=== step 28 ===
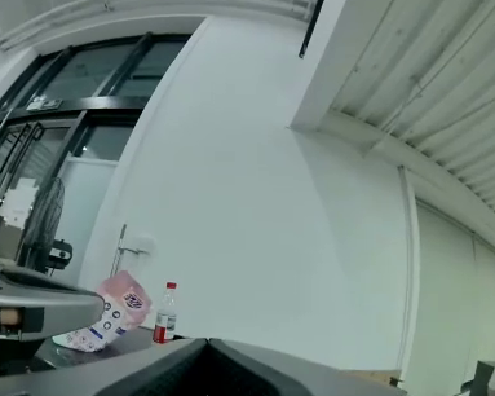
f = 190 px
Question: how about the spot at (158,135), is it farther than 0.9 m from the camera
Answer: yep

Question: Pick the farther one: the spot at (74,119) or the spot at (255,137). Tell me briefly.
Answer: The spot at (74,119) lies farther out.

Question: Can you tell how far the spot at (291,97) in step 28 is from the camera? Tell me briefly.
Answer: I'd say 1.7 m.

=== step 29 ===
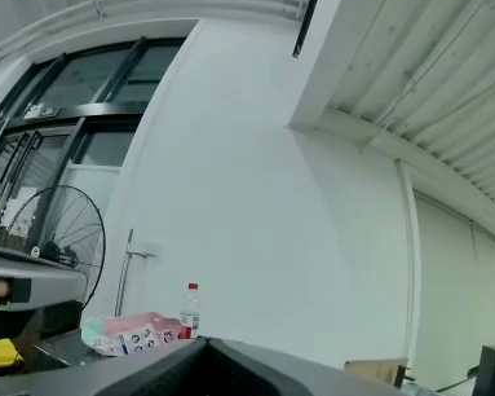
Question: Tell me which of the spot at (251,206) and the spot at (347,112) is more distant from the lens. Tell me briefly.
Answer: I think the spot at (347,112).

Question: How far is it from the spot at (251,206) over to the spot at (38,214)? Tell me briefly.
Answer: About 2.0 m.

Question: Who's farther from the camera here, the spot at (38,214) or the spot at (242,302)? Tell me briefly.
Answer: the spot at (38,214)

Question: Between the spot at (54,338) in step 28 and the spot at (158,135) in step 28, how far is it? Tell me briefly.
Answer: Somewhere around 1.4 m.

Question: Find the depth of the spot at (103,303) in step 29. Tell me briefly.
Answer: Roughly 0.8 m from the viewpoint.

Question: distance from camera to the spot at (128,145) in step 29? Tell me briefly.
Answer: Estimated at 1.8 m.

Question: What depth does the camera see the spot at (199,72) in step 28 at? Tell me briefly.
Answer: I'd estimate 1.7 m.

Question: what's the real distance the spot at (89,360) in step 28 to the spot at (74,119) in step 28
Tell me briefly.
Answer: My estimate is 2.5 m.

